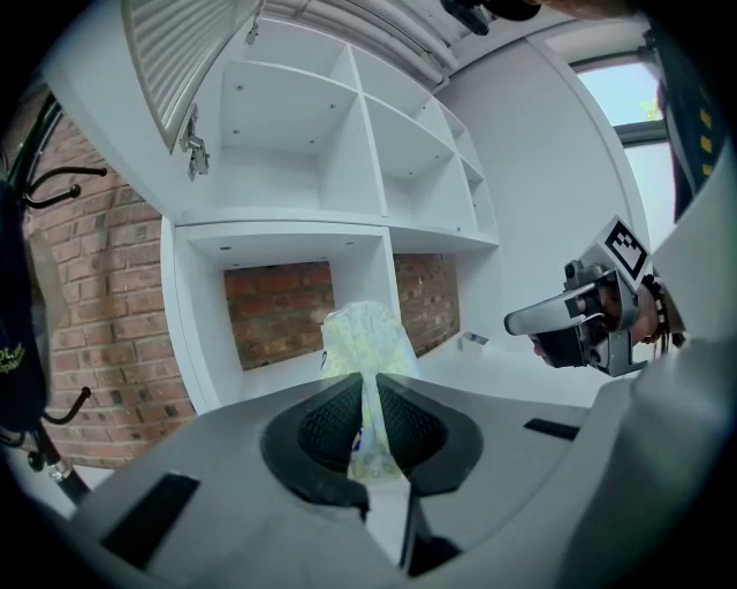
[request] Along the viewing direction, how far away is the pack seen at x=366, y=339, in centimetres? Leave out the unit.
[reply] 11.9
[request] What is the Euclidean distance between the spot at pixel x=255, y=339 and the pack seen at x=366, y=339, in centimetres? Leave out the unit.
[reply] 43.2
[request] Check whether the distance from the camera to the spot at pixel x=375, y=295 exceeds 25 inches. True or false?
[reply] false
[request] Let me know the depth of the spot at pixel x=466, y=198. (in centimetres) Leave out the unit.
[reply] 50.2
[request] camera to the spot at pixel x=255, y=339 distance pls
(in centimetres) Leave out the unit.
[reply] 40.9
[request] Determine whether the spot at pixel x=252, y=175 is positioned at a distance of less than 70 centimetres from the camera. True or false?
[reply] true
